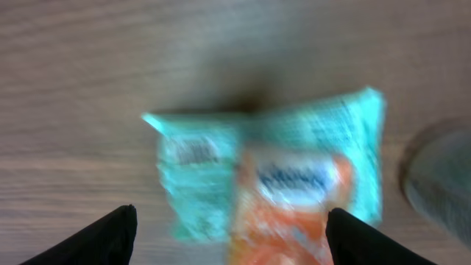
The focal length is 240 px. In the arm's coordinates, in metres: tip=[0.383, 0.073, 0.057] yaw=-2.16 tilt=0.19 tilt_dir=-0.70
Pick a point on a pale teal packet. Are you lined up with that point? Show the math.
Pale teal packet: pixel (334, 124)
Spot straight below the gripper: (231, 173)
Offset right in the image ≈ 0.050 m
Offset up in the image ≈ 0.033 m
Image right, in the arm's axes = (cos(yaw), sin(yaw)) = (cos(-2.16), sin(-2.16)) = (-0.556, -0.831)
Image up, in the arm's axes = (-sin(yaw), cos(yaw)) = (0.831, -0.556)
Move = offset right × image right + offset up × image up = 0.050 × (-0.556, -0.831) + 0.033 × (0.831, -0.556) = (0.000, -0.060) m
New position = tip + move = (0.383, 0.073) + (0.000, -0.060) = (0.383, 0.013) m
Distance to move = √(0.000² + (-0.060)²) = 0.060 m
Lined up (within 0.02 m)? 0.060 ≥ 0.02, so no
